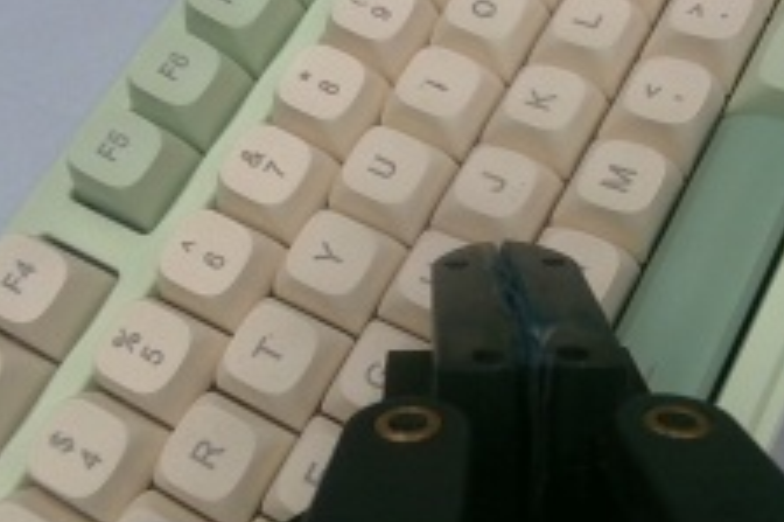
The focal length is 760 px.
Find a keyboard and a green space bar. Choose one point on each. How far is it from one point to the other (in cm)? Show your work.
Keyboard: at (631, 103), depth ≈ 13.1 cm
Green space bar: at (691, 299), depth ≈ 11.9 cm
Gap in the image plane ≈ 3.6 cm
Depth gap = 13.1 - 11.9 = 1.2 cm
Distance = √(gap in the image plane² + depth gap²) = √(3.6² + 1.2²) = 3.8 cm
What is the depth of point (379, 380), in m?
0.120
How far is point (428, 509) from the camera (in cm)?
6.6
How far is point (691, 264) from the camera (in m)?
0.121
